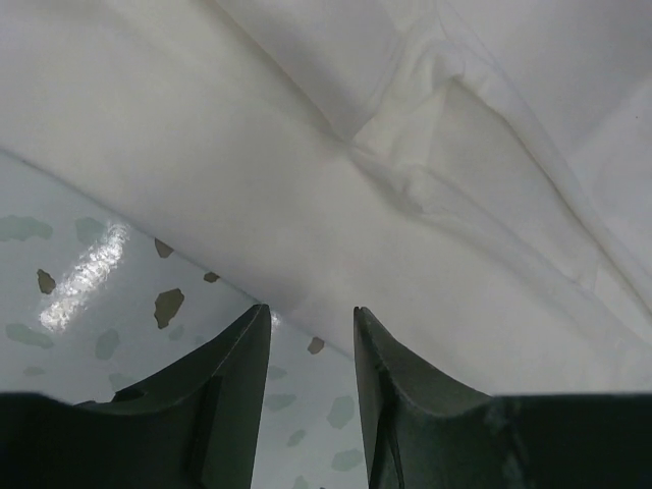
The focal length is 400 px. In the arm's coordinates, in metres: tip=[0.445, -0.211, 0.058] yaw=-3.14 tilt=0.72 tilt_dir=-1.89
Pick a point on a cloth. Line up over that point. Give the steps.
Cloth: pixel (148, 102)
Going straight down, the gripper lands at: (289, 283)
Error right in the image ≈ -0.057 m
Error up in the image ≈ 0.079 m
Image right, in the arm's axes = (cos(yaw), sin(yaw)) = (cos(-3.14), sin(-3.14)) = (-1.000, -0.002)
Image up, in the arm's axes = (-sin(yaw), cos(yaw)) = (0.002, -1.000)
Move = error right × image right + error up × image up = -0.057 × (-1.000, -0.002) + 0.079 × (0.002, -1.000) = (0.057, -0.079) m
Goal = tip + move = (0.445, -0.211) + (0.057, -0.079) = (0.502, -0.290) m
Length of the move = √(0.057² + (-0.079)²) = 0.097 m
Lined up before the move (within 0.02 m)? 0.097 ≥ 0.02, so no
